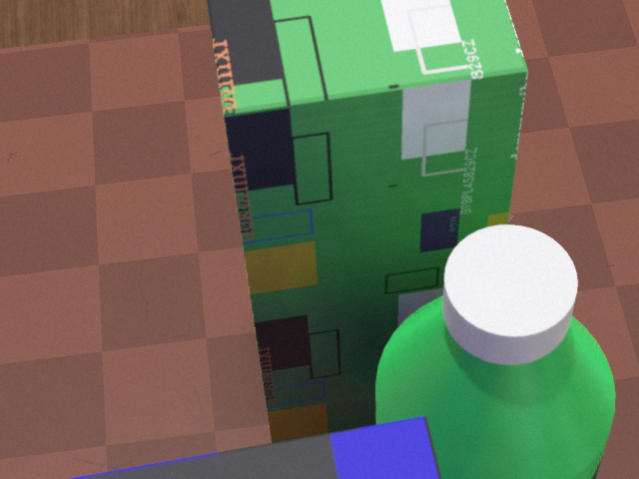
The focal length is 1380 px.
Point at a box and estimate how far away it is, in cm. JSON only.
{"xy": [358, 177], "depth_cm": 34.7}
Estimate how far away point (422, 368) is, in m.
0.337
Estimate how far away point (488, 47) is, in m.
0.327
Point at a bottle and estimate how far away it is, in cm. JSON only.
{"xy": [502, 364], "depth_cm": 31.9}
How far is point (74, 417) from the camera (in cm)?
49.1
